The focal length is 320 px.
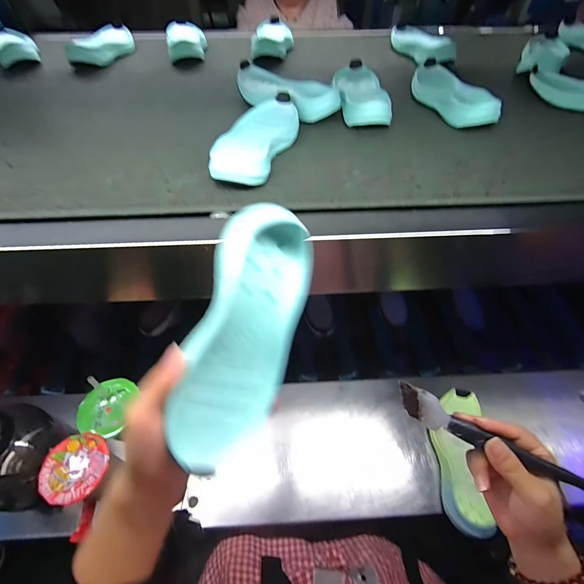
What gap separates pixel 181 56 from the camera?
0.681 m

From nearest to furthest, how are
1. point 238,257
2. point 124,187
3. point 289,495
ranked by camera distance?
1. point 238,257
2. point 124,187
3. point 289,495

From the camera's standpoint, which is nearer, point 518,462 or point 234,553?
point 518,462

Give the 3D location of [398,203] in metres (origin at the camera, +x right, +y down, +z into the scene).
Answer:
(0.130, -0.108, 0.389)

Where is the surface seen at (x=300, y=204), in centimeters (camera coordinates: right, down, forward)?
(1.0, -10.5, 38.4)

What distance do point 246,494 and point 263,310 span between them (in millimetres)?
462

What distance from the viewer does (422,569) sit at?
1.849 ft

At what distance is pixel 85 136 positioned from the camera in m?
0.498

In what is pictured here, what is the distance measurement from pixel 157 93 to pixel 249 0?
3.263 feet

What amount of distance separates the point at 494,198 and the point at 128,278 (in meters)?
0.621

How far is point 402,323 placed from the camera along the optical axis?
0.825 metres

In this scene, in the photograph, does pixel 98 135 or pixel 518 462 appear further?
pixel 98 135

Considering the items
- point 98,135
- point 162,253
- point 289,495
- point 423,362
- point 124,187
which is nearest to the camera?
point 124,187

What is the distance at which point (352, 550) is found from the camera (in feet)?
1.791

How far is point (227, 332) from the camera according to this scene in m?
0.258

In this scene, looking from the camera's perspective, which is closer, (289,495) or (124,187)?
(124,187)

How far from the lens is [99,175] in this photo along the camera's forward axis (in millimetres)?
425

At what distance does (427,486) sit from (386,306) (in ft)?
1.329

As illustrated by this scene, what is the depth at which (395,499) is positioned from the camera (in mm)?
548

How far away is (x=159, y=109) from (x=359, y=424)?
69.9 cm

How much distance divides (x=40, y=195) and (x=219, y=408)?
365 mm

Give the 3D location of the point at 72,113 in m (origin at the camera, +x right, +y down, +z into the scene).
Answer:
(-0.378, -0.307, 0.549)

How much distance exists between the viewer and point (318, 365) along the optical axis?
0.757m
